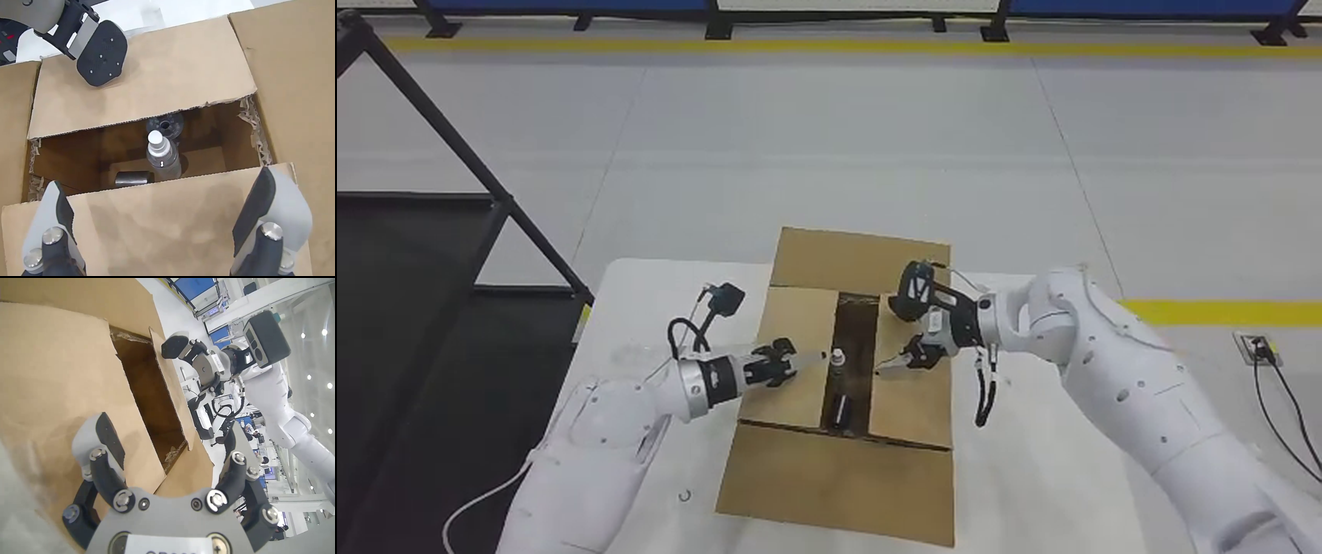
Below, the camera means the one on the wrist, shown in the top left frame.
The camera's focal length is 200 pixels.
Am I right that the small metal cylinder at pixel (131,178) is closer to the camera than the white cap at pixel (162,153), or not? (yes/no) No
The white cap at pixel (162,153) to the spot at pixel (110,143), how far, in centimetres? 16.1 centimetres
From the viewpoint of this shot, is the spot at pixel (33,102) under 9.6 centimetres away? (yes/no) No
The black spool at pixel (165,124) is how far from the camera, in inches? 11.8 inches
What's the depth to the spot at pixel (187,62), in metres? 0.210 metres
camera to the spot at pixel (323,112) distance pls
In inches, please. 6.4 inches
